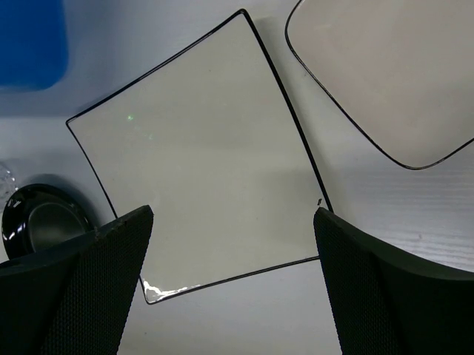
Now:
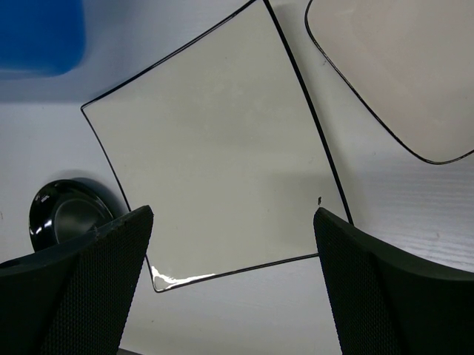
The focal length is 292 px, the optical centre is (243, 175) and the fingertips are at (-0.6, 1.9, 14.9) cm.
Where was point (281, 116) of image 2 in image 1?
[266, 123]
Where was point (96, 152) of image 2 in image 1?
[80, 163]
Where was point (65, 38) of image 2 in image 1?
[47, 54]
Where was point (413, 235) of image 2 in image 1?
[396, 237]
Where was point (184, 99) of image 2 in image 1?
[170, 110]
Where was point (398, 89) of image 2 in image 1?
[375, 99]
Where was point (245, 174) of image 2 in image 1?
[234, 179]
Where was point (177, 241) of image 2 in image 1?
[167, 252]
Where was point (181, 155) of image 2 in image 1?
[169, 164]
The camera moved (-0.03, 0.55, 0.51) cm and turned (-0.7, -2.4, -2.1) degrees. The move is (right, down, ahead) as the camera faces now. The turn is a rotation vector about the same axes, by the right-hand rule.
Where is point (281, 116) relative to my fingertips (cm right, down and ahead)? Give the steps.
Match in image 1: (266, 123)
Lens distortion: small
With the camera's turn undone = (266, 123) rotated by (0.7, 2.4, 2.1) degrees = (280, 120)
Shift in y = 120 - 116 = 4 px, too small to triangulate
Estimated depth ~ 25.3 cm
Right of the camera = (x - centre x) * depth / focal length = (281 - 243) * 25.3 / 292 = 3.3 cm
Down from the camera = (y - centre y) * depth / focal length = (116 - 175) * 25.3 / 292 = -5.1 cm
Offset = (right, down, depth) - fingertips = (3.3, -5.1, 25.3) - (-0.6, 1.9, 14.9) = (3.9, -7.0, 10.4) cm
Is that point where the fingertips would close? no
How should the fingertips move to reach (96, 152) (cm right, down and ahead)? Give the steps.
Match in image 1: (80, 163)
Lens distortion: small
With the camera's turn undone = (80, 163) rotated by (0.7, 2.4, 2.1) degrees = (96, 154)
Shift in y = 154 - 152 = 2 px, too small to triangulate
Estimated depth ~ 32.9 cm
Right of the camera = (x - centre x) * depth / focal length = (96 - 243) * 32.9 / 292 = -16.6 cm
Down from the camera = (y - centre y) * depth / focal length = (152 - 175) * 32.9 / 292 = -2.6 cm
Offset = (right, down, depth) - fingertips = (-16.6, -2.6, 32.9) - (-0.6, 1.9, 14.9) = (-16.0, -4.5, 18.0) cm
Is that point where the fingertips would close? no
